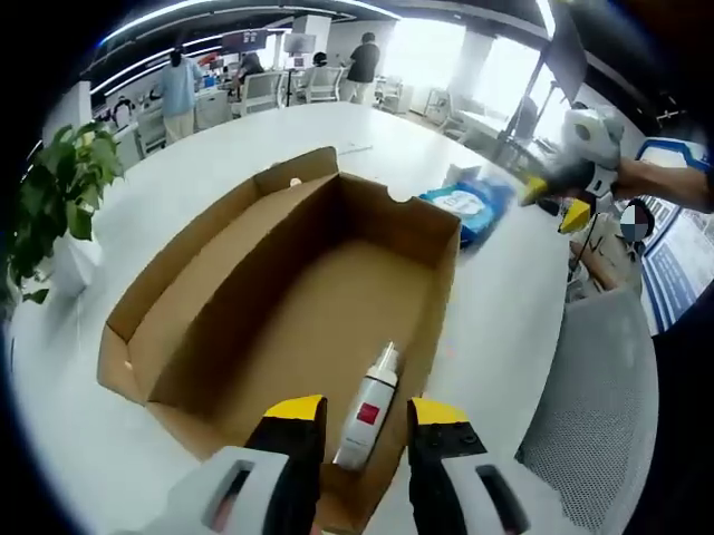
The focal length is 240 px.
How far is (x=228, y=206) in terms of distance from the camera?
0.904 feet

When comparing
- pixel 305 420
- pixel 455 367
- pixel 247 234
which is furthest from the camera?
pixel 455 367

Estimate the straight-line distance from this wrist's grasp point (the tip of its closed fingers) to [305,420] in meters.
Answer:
0.05

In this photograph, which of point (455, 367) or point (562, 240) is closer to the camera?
point (455, 367)

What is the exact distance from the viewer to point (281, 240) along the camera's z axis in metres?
0.21

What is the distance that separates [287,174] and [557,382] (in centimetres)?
47.8

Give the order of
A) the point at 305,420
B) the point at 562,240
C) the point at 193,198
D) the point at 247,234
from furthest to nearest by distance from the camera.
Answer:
the point at 562,240
the point at 193,198
the point at 247,234
the point at 305,420

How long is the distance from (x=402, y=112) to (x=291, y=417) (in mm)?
4684

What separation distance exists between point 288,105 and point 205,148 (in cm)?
274.5

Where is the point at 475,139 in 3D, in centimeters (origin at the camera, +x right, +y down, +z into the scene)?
(103.2, -143.5, 173.3)

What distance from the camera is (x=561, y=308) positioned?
318 millimetres

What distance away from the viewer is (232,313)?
176 mm

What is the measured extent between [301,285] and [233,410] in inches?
6.01

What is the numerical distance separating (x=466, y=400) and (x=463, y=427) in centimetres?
17.1

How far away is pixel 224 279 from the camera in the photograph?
0.510ft

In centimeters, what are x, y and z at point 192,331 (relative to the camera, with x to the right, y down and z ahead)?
(-12.7, 3.0, 13.4)

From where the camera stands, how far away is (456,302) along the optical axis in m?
0.28

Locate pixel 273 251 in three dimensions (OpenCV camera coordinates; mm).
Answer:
(-87, -36, 204)

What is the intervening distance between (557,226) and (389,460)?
2.413ft

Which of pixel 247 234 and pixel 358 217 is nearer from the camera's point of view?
pixel 247 234

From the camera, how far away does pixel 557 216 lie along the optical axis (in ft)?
1.83

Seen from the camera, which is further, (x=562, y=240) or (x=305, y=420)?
(x=562, y=240)

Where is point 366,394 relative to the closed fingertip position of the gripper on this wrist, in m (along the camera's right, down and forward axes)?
(0.002, 0.034, 0.053)

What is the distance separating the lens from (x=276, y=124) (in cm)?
58.8

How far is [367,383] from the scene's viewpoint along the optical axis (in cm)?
18.3

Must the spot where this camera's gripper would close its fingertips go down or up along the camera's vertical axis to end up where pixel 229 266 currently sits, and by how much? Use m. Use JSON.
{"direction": "up", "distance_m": 0.069}

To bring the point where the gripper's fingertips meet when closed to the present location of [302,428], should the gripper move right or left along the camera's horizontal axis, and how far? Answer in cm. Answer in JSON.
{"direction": "left", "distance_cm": 2.1}
